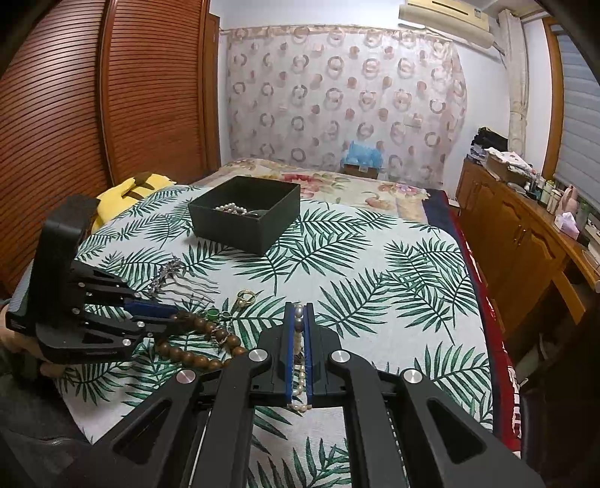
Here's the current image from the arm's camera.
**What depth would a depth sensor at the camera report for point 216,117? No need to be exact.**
1959 mm

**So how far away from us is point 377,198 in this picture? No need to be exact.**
1178 mm

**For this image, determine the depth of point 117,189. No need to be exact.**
608 mm

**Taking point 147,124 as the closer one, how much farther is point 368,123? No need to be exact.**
963 mm

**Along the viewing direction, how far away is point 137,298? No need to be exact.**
185 mm

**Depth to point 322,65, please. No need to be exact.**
1555 mm

